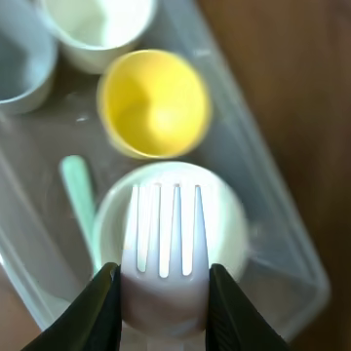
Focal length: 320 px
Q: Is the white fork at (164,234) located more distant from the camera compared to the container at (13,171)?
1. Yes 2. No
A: 2.
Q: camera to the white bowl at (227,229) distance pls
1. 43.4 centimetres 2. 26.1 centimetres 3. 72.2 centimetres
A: 2.
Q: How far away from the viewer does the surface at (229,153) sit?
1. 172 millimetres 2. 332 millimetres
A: 2.
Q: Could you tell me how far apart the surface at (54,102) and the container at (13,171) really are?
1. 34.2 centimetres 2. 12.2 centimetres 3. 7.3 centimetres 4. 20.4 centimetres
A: 3.
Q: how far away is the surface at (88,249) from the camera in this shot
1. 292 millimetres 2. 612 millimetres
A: 1.
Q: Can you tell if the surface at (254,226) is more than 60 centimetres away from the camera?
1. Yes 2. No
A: 2.
